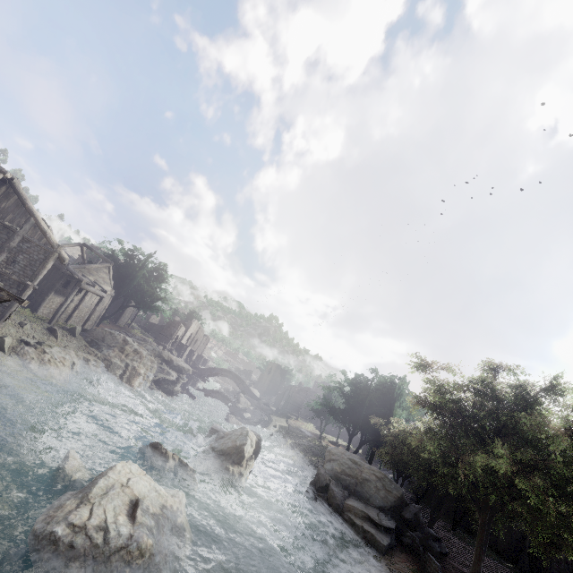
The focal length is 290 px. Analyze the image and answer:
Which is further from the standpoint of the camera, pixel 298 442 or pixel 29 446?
pixel 298 442

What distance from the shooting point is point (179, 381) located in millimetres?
44188

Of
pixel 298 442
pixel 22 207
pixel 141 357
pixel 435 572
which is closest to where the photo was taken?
pixel 435 572

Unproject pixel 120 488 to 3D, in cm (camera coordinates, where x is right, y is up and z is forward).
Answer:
(-600, -729, 1035)

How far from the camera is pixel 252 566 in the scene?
12.3 m

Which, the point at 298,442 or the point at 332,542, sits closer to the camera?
the point at 332,542

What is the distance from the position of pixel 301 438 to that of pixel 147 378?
76.2 ft

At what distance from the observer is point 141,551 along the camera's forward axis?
27.8 feet

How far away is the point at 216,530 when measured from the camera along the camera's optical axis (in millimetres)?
13898

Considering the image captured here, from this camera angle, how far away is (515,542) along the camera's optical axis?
27859mm

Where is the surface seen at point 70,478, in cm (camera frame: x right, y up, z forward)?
(-839, -745, 1112)

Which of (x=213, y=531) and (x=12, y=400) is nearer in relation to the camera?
(x=213, y=531)

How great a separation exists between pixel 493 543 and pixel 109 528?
38.6 meters

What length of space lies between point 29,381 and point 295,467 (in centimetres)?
2325

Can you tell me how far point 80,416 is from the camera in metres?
17.7

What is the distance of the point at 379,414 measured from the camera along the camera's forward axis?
34562mm

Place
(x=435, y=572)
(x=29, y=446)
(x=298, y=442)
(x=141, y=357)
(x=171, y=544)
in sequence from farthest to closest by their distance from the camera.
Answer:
(x=298, y=442) > (x=141, y=357) > (x=435, y=572) > (x=29, y=446) > (x=171, y=544)

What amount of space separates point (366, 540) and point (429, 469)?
26.4 ft

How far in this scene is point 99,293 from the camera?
32281 mm

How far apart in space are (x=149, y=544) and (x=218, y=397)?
47924mm

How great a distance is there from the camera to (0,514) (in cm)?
888

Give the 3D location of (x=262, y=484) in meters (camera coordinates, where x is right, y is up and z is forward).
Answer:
(-1.86, -15.52, 22.42)

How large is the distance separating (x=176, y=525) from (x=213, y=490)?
22.8ft
